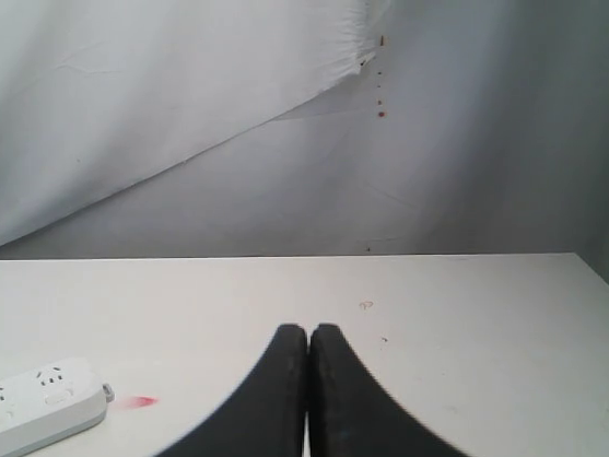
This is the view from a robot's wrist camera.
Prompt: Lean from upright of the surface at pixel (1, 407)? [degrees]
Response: About 87 degrees.

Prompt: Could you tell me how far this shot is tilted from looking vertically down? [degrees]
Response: About 68 degrees.

